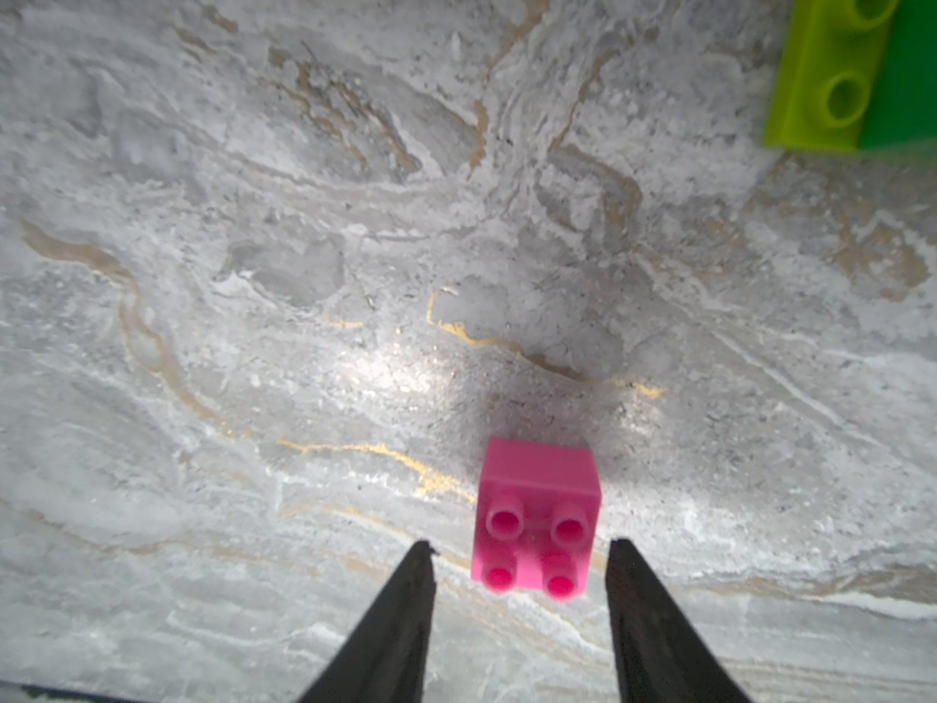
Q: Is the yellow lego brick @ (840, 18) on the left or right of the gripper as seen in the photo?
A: It's right for the yellow lego brick @ (840, 18).
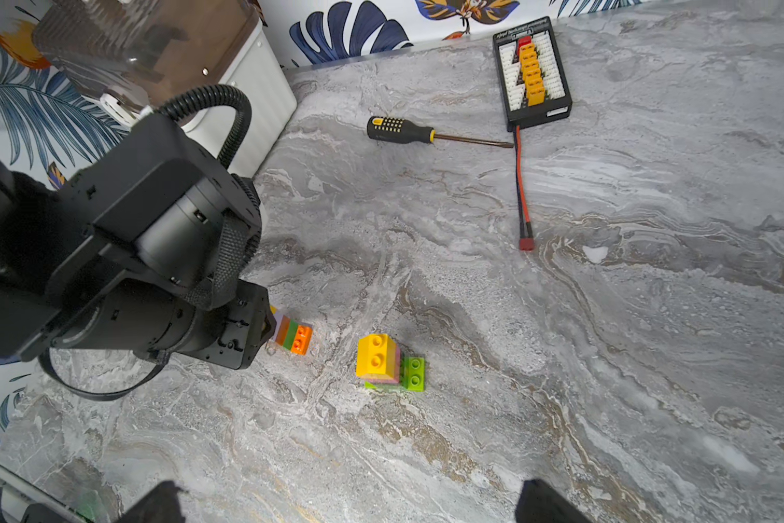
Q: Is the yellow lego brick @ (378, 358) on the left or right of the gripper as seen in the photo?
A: It's right for the yellow lego brick @ (378, 358).
